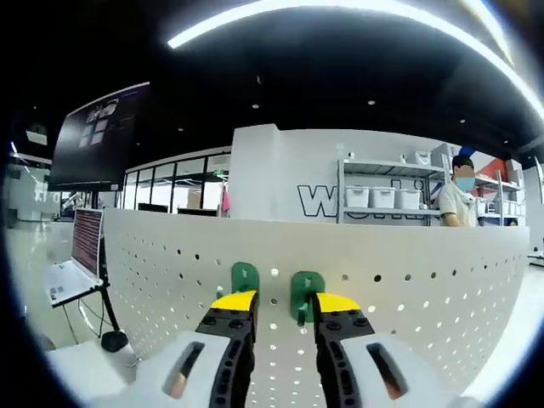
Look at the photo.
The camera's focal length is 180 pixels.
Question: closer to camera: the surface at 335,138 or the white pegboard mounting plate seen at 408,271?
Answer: That would be the white pegboard mounting plate seen at 408,271.

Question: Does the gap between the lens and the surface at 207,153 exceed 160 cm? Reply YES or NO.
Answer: YES.

